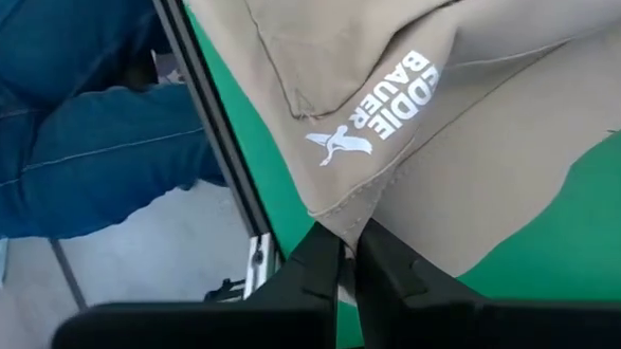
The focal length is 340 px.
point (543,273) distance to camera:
8.4 inches.
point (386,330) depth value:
2.9 inches.
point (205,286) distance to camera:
53.1 inches.
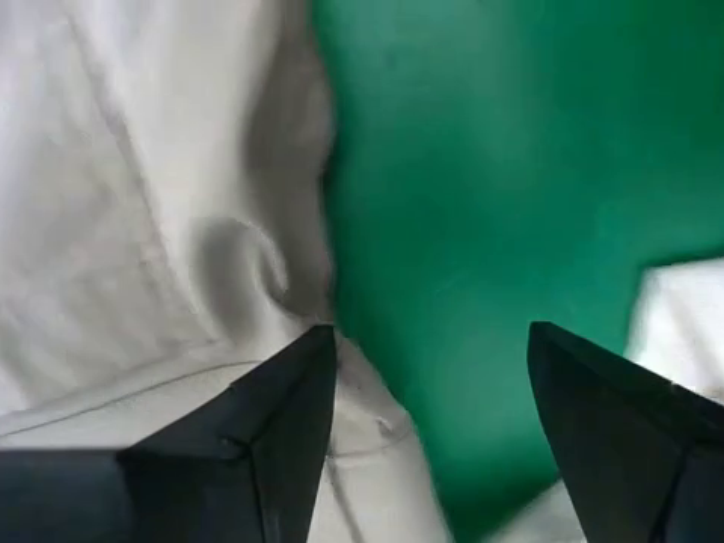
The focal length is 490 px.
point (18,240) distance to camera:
5.9 inches.
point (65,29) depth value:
5.4 inches.
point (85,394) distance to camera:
6.4 inches.
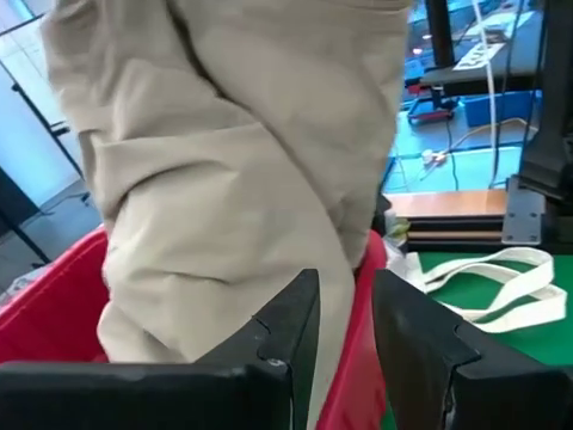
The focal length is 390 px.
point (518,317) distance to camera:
18.2 inches.
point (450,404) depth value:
2.5 inches.
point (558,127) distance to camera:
17.4 inches.
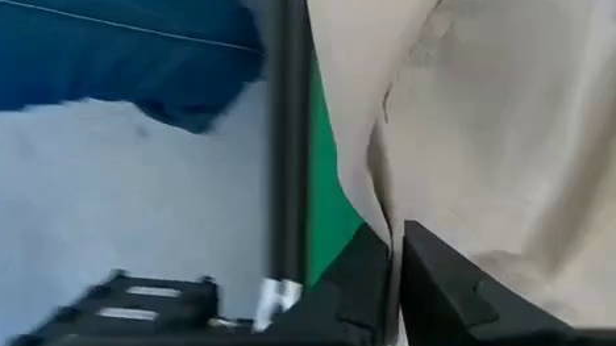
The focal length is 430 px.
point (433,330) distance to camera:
2.8 inches.
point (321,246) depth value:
9.5 inches.
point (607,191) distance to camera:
7.2 inches.
